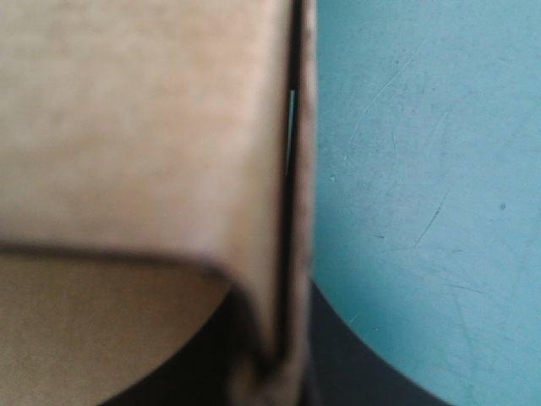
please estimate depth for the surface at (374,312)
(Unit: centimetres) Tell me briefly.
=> 25.6cm from the camera.
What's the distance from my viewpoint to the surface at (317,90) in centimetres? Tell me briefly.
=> 29.7cm or so.
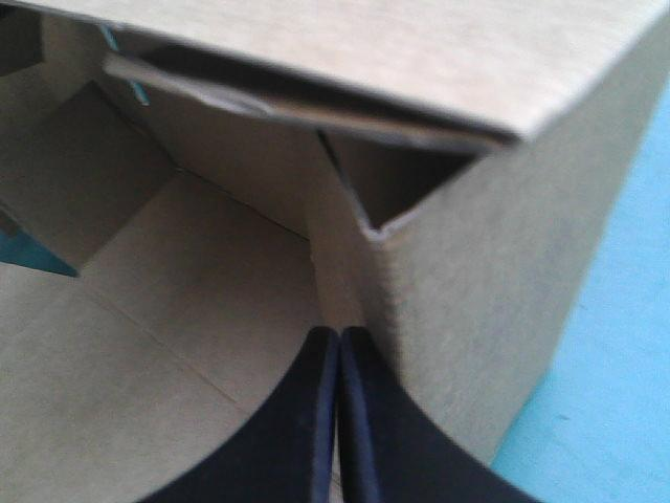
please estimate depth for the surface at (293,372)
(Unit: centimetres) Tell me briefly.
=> 9.5cm from the camera.
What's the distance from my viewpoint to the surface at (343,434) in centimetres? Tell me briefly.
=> 10.1cm or so.
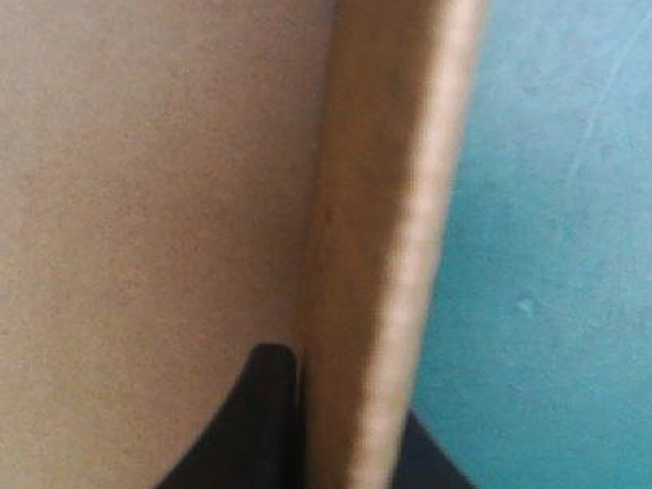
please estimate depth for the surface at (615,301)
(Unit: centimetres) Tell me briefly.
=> 16.4cm from the camera.
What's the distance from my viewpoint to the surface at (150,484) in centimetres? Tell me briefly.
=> 17.7cm or so.
